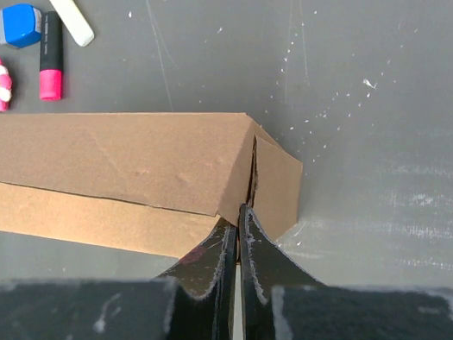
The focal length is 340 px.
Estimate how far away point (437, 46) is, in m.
0.297
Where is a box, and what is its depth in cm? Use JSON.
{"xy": [147, 182], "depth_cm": 14.6}
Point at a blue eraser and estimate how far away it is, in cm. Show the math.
Location: (18, 21)
Edges: (18, 4), (18, 47)
Apparent size = 47 - 4 = 43 px
Actual size: about 5.0 cm
Distance = focal length * actual size / apparent size = 340 * 5.0 / 43 = 39.5 cm
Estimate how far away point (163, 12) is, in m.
0.371
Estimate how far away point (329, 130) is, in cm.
32.1
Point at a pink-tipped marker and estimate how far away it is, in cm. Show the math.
Location: (51, 75)
Edges: (50, 11), (50, 100)
Apparent size = 100 - 11 = 89 px
Actual size: about 10.8 cm
Distance = focal length * actual size / apparent size = 340 * 10.8 / 89 = 41.3 cm
